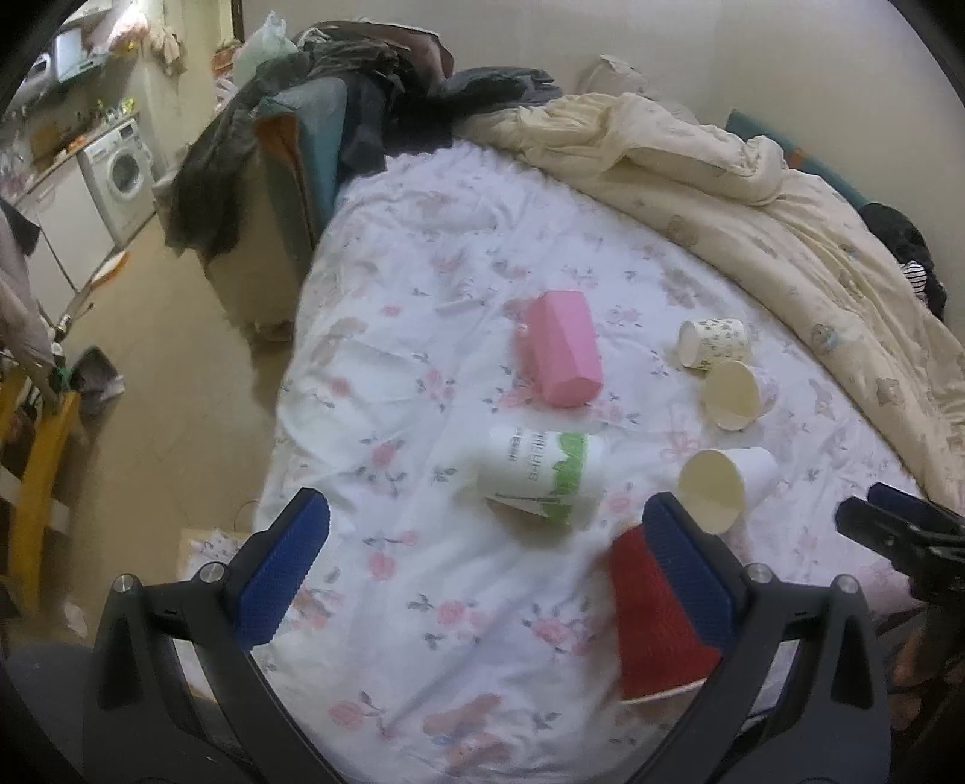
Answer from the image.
- length estimate for the pink box seen at (561, 330): 4 in
- estimated depth of the plain white cup seen at (722, 483): 9 in
- estimated width of the pink box seen at (561, 330): 2 in
- the pink box seen at (561, 330) depth: 12 in
- the plain white cup seen at (722, 483) to the floral bedspread seen at (447, 638) dist: 9 in
- the floral bedspread seen at (447, 638) range from camera: 8 in
